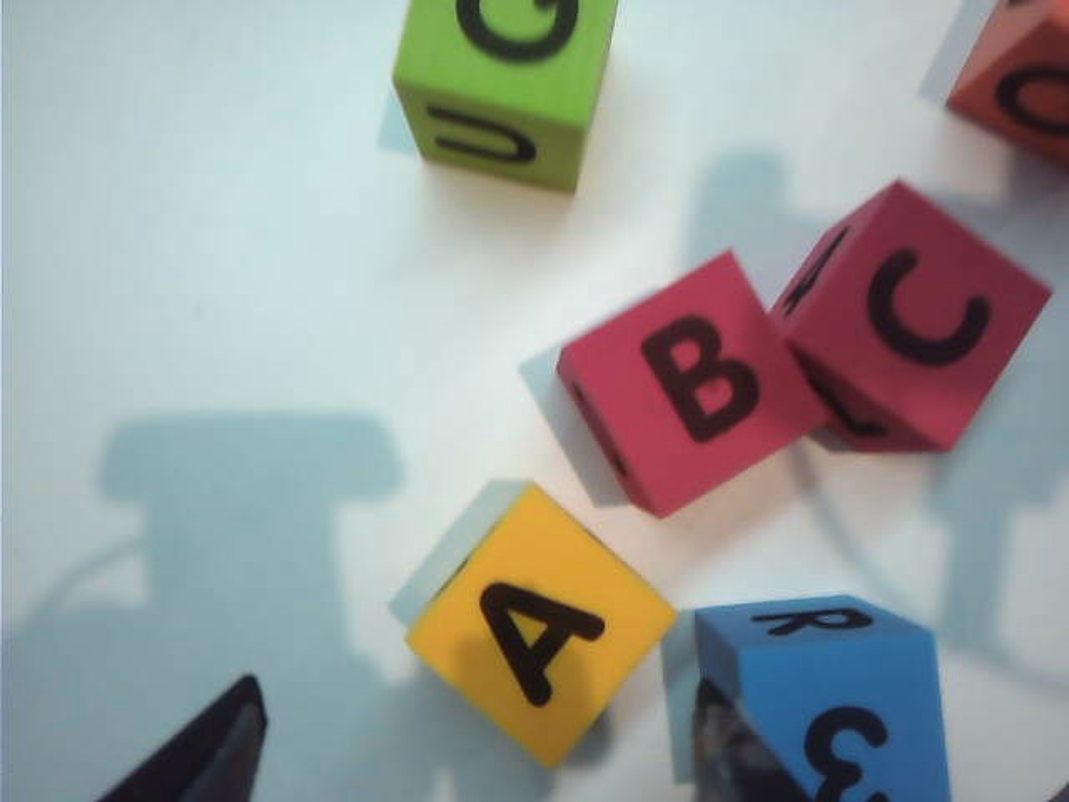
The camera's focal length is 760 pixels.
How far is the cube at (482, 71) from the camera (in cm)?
19.4
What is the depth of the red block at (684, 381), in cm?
19.2
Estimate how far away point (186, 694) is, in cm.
23.4
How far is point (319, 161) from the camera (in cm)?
24.3
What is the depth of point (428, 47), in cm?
19.5
